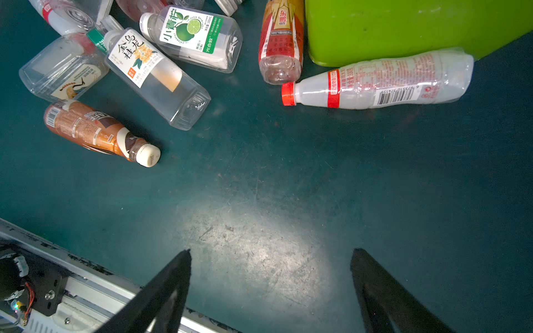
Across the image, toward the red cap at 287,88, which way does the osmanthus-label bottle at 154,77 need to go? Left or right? Right.
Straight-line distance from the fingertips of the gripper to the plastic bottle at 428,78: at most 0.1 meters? No.
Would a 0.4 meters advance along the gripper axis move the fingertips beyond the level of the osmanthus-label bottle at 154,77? Yes.
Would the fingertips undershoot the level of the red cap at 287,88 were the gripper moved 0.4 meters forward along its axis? No.
